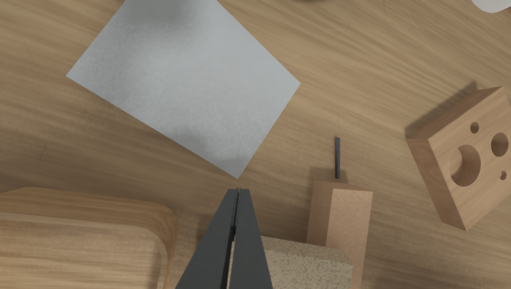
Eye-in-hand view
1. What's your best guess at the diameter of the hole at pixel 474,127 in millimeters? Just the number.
10
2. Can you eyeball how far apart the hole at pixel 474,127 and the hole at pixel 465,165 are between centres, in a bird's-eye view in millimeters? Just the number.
33
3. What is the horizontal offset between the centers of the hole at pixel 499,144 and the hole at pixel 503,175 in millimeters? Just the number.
28
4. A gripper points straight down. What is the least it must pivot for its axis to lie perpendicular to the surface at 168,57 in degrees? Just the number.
11
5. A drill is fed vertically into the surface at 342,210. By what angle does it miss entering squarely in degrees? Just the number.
0
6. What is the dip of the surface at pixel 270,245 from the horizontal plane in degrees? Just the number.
90
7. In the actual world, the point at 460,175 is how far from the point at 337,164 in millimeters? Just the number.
123
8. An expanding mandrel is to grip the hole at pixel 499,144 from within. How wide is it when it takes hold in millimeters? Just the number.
21
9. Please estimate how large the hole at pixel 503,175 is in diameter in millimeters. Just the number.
9
